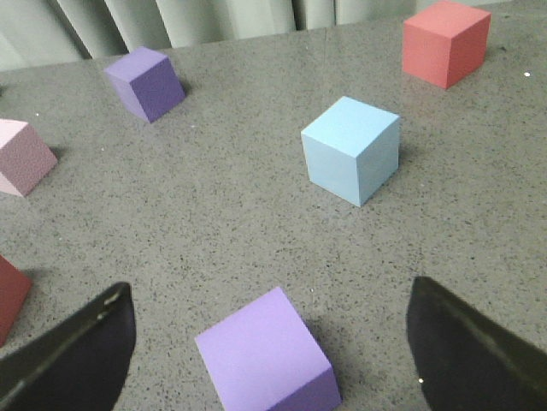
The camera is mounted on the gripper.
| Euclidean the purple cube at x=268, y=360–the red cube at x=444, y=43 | 35.5 centimetres |
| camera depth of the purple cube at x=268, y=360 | 23.7 centimetres |
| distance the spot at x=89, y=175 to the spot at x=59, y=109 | 17.6 centimetres |
